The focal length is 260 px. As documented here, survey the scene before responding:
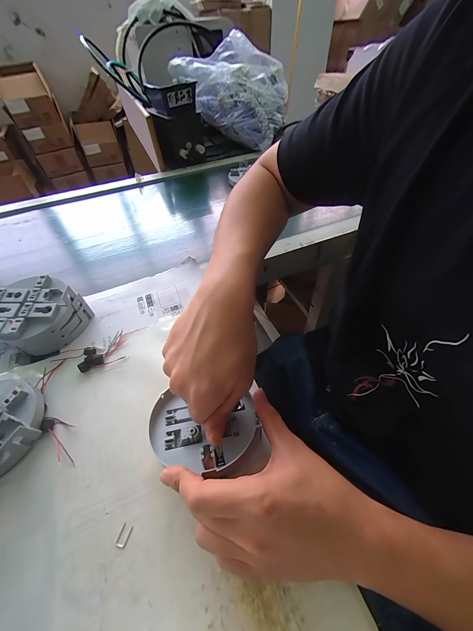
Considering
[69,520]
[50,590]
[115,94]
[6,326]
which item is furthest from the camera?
[115,94]

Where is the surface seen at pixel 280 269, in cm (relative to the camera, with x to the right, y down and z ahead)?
(8.2, -8.6, 47.4)

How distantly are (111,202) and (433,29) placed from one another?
757 millimetres

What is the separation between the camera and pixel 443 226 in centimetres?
18.8

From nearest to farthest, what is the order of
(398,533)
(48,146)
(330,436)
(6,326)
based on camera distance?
(398,533)
(6,326)
(330,436)
(48,146)

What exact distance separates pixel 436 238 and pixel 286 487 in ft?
0.702

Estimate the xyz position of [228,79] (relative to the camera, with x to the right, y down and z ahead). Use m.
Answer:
(-0.023, -0.688, 0.745)

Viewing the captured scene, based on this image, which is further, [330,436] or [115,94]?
[115,94]

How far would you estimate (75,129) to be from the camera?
6.146 ft

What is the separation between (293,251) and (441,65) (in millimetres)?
298

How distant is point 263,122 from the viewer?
754 mm

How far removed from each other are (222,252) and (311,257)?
284mm

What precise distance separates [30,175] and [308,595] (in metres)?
2.529

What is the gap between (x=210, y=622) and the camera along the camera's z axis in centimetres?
18.5

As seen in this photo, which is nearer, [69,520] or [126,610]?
[126,610]

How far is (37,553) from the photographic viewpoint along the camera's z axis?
0.213 m

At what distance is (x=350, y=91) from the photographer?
238 millimetres

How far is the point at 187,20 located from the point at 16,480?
1.356 m

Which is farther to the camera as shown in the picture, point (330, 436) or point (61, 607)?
point (330, 436)

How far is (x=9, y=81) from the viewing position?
1.714 metres

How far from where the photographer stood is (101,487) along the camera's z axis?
243 mm

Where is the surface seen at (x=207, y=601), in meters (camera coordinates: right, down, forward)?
(-0.022, 0.215, 0.193)

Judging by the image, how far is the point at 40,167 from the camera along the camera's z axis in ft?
6.045
